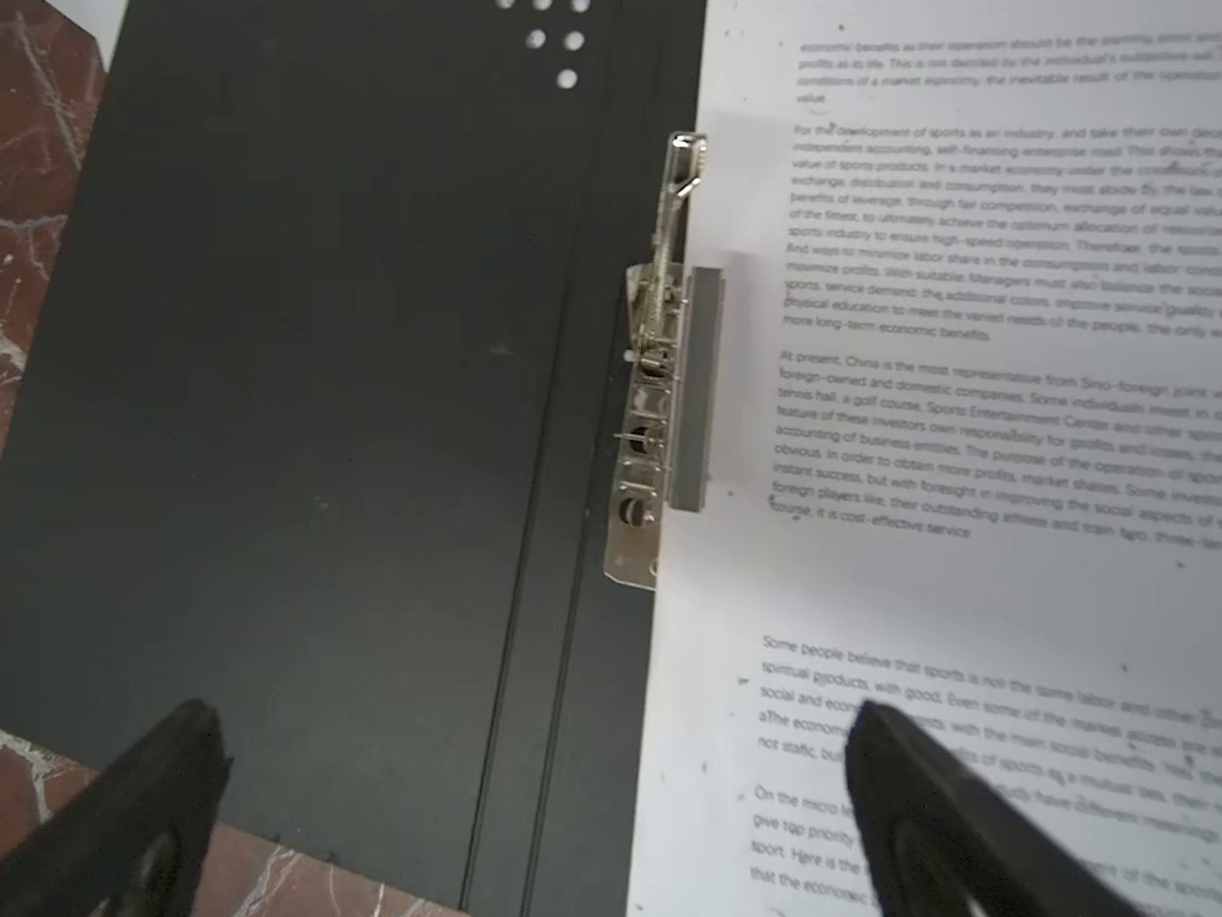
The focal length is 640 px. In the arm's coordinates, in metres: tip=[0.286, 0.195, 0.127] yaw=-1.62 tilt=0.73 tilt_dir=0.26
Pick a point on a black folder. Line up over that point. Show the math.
Black folder: at (297, 527)
Spot straight below the gripper: (614, 618)
Offset right in the picture: about -0.115 m
Offset up in the picture: about 0.027 m
Picture right, in the arm's axes = (cos(yaw), sin(yaw)) = (cos(-1.62), sin(-1.62)) = (-0.049, -0.999)
Picture up, in the arm's axes = (-sin(yaw), cos(yaw)) = (0.999, -0.049)
Move = offset right * picture right + offset up * picture up = -0.115 * (-0.049, -0.999) + 0.027 * (0.999, -0.049) = (0.033, 0.114) m
New position = tip + move = (0.286, 0.195) + (0.033, 0.114) = (0.319, 0.309) m
Distance to move = sqrt(0.033^2 + 0.114^2) = 0.119 m
Lined up before moving (within 0.02 m)? 0.119 >= 0.02, so no
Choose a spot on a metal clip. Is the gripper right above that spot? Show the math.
Metal clip: at (673, 296)
Spot straight below the gripper: (614, 618)
Offset right in the picture: about 0.023 m
Offset up in the picture: about 0.096 m
Picture right, in the arm's axes = (cos(yaw), sin(yaw)) = (cos(-1.62), sin(-1.62)) = (-0.049, -0.999)
Picture up, in the arm's axes = (-sin(yaw), cos(yaw)) = (0.999, -0.049)
Move = offset right * picture right + offset up * picture up = 0.023 * (-0.049, -0.999) + 0.096 * (0.999, -0.049) = (0.095, -0.028) m
New position = tip + move = (0.286, 0.195) + (0.095, -0.028) = (0.381, 0.167) m
Distance to move = sqrt(0.095^2 + (-0.028)^2) = 0.099 m
Lined up (within 0.02 m)? 0.099 >= 0.02, so no
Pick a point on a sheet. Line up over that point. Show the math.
Sheet: at (1073, 202)
Spot straight below the gripper: (614, 618)
Offset right in the picture: about 0.143 m
Offset up in the picture: about 0.116 m
Picture right, in the arm's axes = (cos(yaw), sin(yaw)) = (cos(-1.62), sin(-1.62)) = (-0.049, -0.999)
Picture up, in the arm's axes = (-sin(yaw), cos(yaw)) = (0.999, -0.049)
Move = offset right * picture right + offset up * picture up = 0.143 * (-0.049, -0.999) + 0.116 * (0.999, -0.049) = (0.109, -0.149) m
New position = tip + move = (0.286, 0.195) + (0.109, -0.149) = (0.395, 0.046) m
Distance to move = sqrt(0.109^2 + (-0.149)^2) = 0.185 m
Lined up before moving (within 0.02 m)? 0.185 >= 0.02, so no
